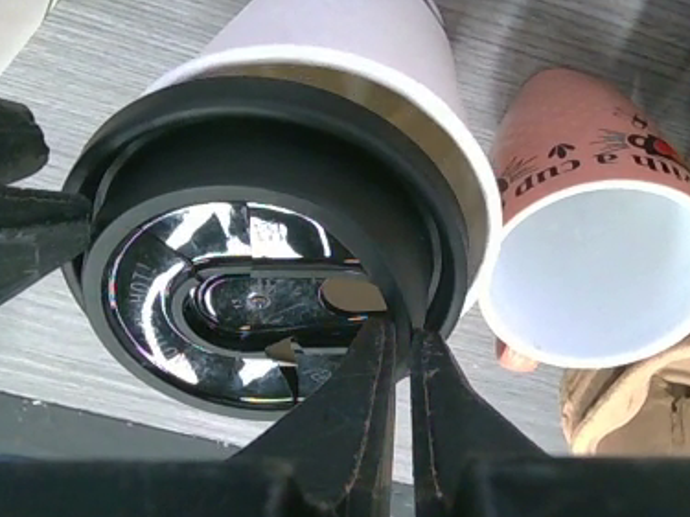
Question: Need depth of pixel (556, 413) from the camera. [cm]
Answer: 36.5

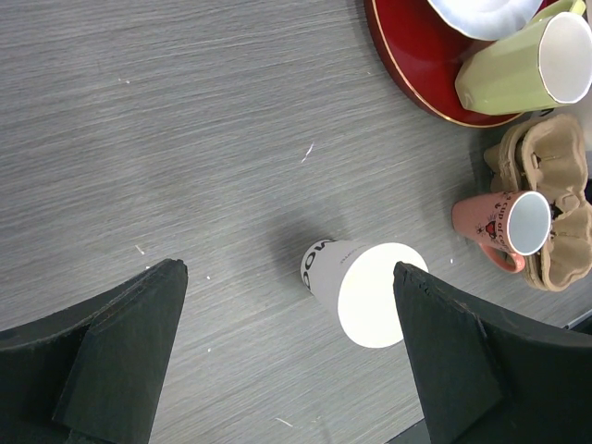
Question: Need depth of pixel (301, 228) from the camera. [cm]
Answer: 38.0

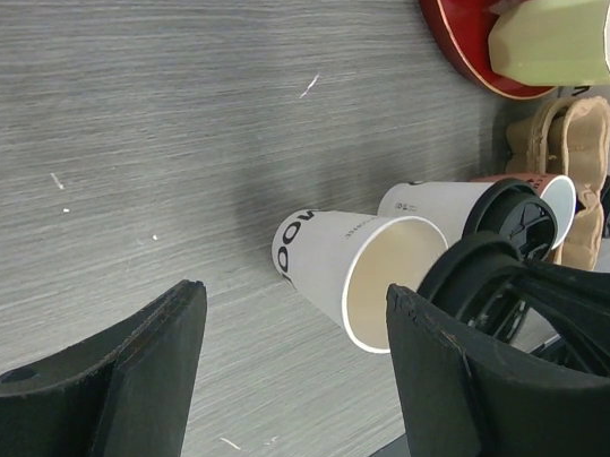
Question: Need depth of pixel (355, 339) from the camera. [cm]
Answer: 26.0

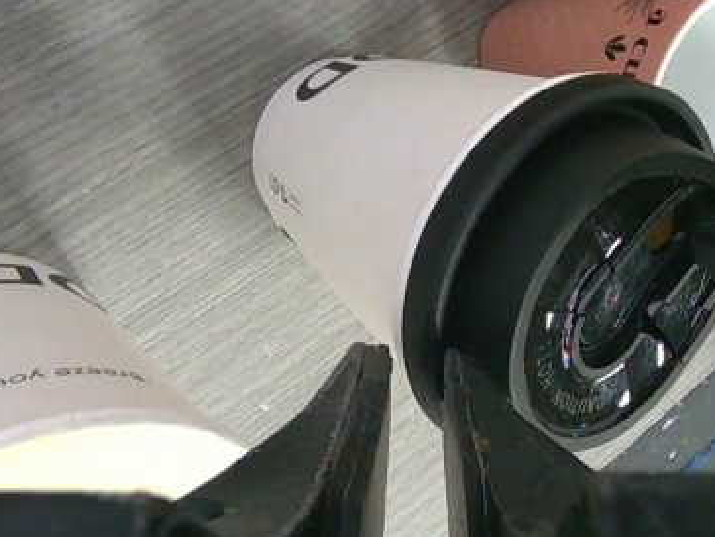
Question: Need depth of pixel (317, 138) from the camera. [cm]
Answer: 19.9

